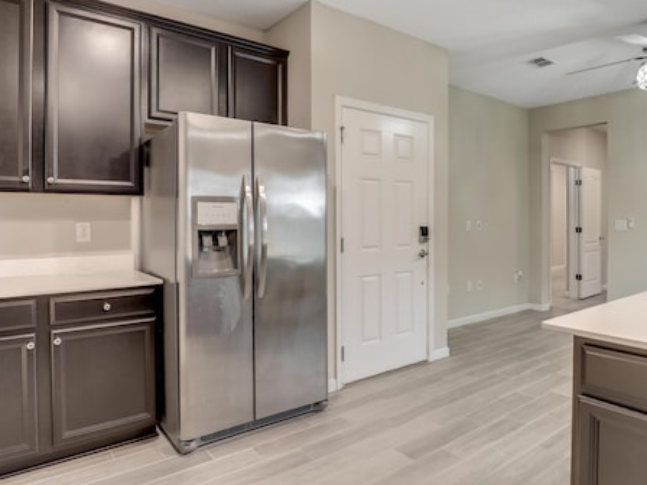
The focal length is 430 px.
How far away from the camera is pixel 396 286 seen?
3.58 m

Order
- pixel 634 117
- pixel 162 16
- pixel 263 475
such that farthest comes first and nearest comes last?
1. pixel 634 117
2. pixel 162 16
3. pixel 263 475

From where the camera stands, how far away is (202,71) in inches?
112

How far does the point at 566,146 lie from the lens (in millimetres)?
6196

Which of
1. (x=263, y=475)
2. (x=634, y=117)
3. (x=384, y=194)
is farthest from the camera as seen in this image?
(x=634, y=117)

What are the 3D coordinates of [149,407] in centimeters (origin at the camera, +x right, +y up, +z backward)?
(-99, -94, -251)

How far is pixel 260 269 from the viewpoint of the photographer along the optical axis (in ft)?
8.25

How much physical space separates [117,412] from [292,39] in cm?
273

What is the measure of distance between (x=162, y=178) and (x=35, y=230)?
911 mm

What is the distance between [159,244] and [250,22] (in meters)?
1.96

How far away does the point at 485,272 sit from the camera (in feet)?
17.4

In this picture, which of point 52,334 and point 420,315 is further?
point 420,315

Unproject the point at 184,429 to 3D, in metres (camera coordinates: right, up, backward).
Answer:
(-0.75, -1.00, -2.37)

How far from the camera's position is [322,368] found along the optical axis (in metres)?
2.84

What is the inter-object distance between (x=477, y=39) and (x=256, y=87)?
6.53ft

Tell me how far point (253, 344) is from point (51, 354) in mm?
1027

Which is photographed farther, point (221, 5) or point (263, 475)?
point (221, 5)

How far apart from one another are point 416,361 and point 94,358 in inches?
99.6

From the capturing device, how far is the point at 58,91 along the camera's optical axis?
239 cm

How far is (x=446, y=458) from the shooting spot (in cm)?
235

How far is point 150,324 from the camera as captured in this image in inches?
98.4

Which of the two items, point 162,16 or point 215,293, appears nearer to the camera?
point 215,293

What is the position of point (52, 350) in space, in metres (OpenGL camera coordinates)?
(-1.38, -0.54, -2.23)
